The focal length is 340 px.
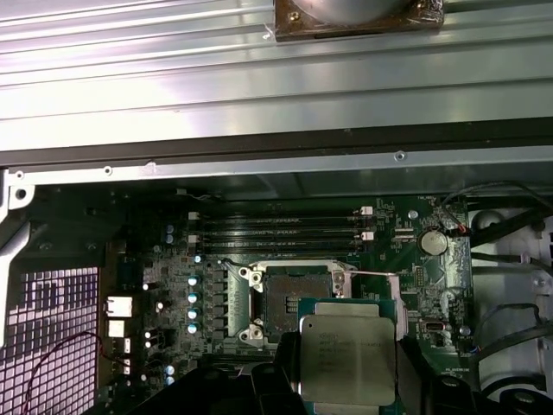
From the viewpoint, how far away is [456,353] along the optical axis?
27.0cm

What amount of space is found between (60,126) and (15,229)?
23.1 cm

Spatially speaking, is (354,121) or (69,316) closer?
(69,316)

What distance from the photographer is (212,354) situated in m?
0.301

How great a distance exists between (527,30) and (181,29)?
13.10 inches

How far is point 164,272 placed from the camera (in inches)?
12.32

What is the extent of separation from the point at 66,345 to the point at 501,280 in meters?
0.346

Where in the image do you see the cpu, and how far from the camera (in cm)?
(349, 360), 14.1 cm

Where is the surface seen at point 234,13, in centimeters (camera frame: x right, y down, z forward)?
(-4.2, -20.8, 35.2)

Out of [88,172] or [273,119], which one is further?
[273,119]

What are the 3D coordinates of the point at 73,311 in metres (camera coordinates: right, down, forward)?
(-0.153, 0.074, 0.256)

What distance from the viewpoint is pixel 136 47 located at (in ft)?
1.203

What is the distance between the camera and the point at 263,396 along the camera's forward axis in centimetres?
8.9

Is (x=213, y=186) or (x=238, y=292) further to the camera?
(x=238, y=292)

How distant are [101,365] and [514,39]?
46.0 cm

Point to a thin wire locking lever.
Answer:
(374,274)

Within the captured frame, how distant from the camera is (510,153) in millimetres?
140

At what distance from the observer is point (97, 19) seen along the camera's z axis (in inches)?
14.96

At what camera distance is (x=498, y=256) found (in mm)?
287
